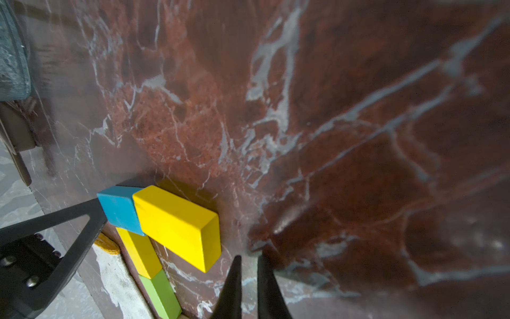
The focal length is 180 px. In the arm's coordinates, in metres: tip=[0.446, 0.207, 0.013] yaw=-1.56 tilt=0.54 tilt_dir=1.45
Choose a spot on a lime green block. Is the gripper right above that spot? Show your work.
Lime green block: pixel (158, 287)
Spot straight below the gripper: (254, 257)
Error right in the picture ≈ -0.093 m
Error up in the picture ≈ -0.081 m
Picture right, in the arm's axes = (cos(yaw), sin(yaw)) = (cos(-1.56), sin(-1.56)) = (0.011, -1.000)
Picture up, in the arm's axes = (-sin(yaw), cos(yaw)) = (1.000, 0.011)
Move = error right × picture right + error up × picture up = -0.093 × (0.011, -1.000) + (-0.081) × (1.000, 0.011) = (-0.082, 0.092) m
Goal = tip + move = (0.446, 0.207) + (-0.082, 0.092) = (0.364, 0.299) m
Distance to move = √((-0.082)² + 0.092²) = 0.123 m
Lined up (within 0.02 m)? 0.123 ≥ 0.02, so no
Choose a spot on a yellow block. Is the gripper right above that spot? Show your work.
Yellow block: pixel (179, 224)
Spot straight below the gripper: (254, 257)
Error right in the picture ≈ -0.038 m
Error up in the picture ≈ 0.015 m
Picture right, in the arm's axes = (cos(yaw), sin(yaw)) = (cos(-1.56), sin(-1.56)) = (0.011, -1.000)
Picture up, in the arm's axes = (-sin(yaw), cos(yaw)) = (1.000, 0.011)
Move = error right × picture right + error up × picture up = -0.038 × (0.011, -1.000) + 0.015 × (1.000, 0.011) = (0.015, 0.038) m
Goal = tip + move = (0.446, 0.207) + (0.015, 0.038) = (0.461, 0.245) m
Distance to move = √(0.015² + 0.038²) = 0.041 m
Lined up (within 0.02 m)? 0.041 ≥ 0.02, so no
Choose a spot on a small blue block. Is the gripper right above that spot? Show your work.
Small blue block: pixel (115, 197)
Spot straight below the gripper: (254, 257)
Error right in the picture ≈ -0.109 m
Error up in the picture ≈ 0.007 m
Picture right, in the arm's axes = (cos(yaw), sin(yaw)) = (cos(-1.56), sin(-1.56)) = (0.011, -1.000)
Picture up, in the arm's axes = (-sin(yaw), cos(yaw)) = (1.000, 0.011)
Move = error right × picture right + error up × picture up = -0.109 × (0.011, -1.000) + 0.007 × (1.000, 0.011) = (0.006, 0.109) m
Goal = tip + move = (0.446, 0.207) + (0.006, 0.109) = (0.452, 0.316) m
Distance to move = √(0.006² + 0.109²) = 0.109 m
Lined up (within 0.02 m)? 0.109 ≥ 0.02, so no
